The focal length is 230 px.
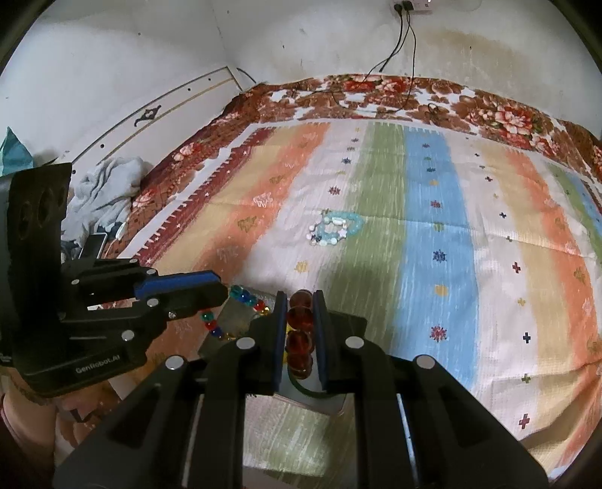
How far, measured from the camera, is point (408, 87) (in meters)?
0.721

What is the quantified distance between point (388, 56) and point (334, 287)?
1.028 metres

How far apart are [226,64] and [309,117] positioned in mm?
752

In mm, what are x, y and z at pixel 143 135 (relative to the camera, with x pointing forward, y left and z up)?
(690, 626, 430)

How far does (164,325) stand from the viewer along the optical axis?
0.346 ft

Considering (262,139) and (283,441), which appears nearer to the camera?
(283,441)

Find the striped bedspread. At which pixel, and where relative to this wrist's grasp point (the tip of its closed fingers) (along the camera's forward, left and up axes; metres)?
[433,245], offset (0.177, -0.197, 0.034)

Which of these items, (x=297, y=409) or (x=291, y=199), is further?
(x=291, y=199)

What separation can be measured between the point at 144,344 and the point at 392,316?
0.253m

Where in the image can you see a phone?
[92, 245]

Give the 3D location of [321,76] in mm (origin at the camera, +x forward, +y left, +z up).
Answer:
(910, -100, 814)

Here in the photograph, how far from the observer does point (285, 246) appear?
14.09 inches

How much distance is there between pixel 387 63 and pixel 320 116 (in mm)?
484

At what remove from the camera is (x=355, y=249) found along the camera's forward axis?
1.083 feet

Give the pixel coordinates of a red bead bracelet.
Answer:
(300,339)

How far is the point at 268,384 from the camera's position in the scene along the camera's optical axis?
64 millimetres

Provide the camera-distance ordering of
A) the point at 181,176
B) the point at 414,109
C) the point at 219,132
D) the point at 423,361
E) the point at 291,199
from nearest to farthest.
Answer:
the point at 423,361 < the point at 291,199 < the point at 181,176 < the point at 414,109 < the point at 219,132

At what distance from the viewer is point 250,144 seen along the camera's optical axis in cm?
65.5

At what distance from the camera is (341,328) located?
9.0cm

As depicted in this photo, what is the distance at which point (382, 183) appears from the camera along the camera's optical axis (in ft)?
1.369
